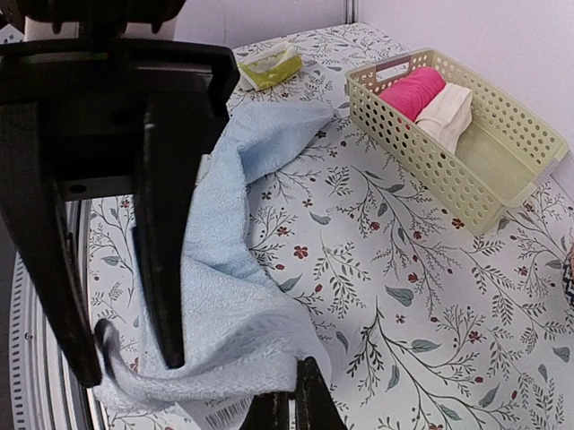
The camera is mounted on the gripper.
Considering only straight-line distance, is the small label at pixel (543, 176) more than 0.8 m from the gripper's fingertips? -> Nope.
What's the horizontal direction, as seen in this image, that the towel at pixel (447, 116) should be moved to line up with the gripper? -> Left.
